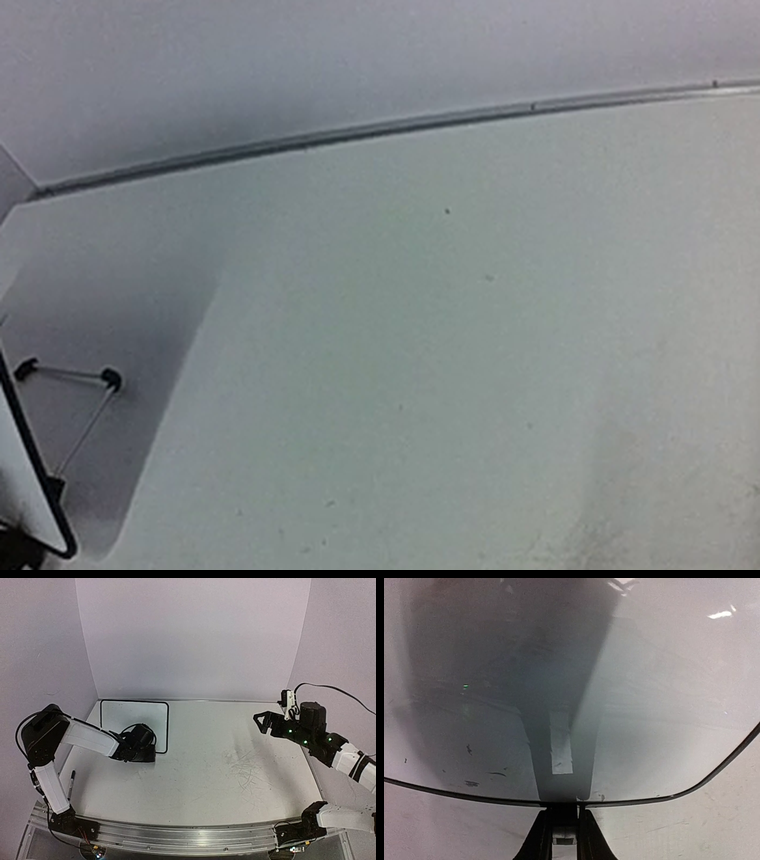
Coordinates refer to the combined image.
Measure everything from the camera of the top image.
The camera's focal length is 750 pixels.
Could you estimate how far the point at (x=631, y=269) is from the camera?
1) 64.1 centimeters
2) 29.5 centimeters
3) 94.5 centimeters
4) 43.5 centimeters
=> 4
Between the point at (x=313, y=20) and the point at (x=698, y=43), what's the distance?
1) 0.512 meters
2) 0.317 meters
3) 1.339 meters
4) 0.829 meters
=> 2
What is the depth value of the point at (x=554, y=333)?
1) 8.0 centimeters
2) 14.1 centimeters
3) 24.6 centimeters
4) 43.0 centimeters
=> 4
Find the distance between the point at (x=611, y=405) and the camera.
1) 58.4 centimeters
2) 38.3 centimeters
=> 2
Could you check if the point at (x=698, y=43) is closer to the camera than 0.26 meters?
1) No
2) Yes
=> 1
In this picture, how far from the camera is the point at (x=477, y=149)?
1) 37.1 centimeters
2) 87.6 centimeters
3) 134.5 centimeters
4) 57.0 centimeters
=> 4
